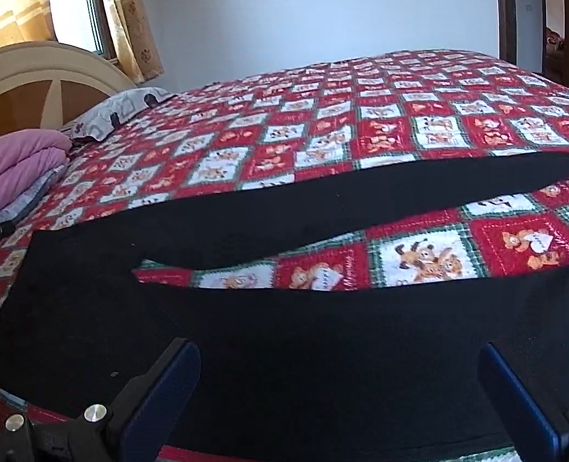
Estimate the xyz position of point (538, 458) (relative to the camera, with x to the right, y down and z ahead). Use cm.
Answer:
(6.0, 5.7, 5.0)

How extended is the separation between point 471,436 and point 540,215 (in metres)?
0.225

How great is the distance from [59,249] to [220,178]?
276mm

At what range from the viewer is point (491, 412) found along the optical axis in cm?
14.7

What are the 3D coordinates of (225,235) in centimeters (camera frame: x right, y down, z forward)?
(-6.5, 0.5, 36.5)

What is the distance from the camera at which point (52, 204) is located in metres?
0.673

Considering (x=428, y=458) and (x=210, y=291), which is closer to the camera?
(x=428, y=458)

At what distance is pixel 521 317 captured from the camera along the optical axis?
0.596 feet

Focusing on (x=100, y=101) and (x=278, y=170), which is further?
(x=100, y=101)

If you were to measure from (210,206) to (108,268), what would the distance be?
0.499ft

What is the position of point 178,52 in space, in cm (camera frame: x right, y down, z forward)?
(-84.6, -133.1, 219.9)

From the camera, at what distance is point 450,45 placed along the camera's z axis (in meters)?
1.953

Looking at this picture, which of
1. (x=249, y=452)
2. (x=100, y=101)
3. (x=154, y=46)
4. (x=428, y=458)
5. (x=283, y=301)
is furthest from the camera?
(x=154, y=46)

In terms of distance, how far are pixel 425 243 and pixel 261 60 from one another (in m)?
2.308

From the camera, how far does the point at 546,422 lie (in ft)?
0.170

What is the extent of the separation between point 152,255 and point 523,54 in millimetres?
4486

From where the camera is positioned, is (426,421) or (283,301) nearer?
(426,421)

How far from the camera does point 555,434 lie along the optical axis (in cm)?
4.7

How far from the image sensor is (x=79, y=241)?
1.388 feet

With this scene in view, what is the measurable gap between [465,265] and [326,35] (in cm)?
228.7

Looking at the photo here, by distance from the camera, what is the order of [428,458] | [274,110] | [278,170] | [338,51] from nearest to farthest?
[428,458] < [278,170] < [274,110] < [338,51]

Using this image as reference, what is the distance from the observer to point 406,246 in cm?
28.0

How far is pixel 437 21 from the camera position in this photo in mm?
1868
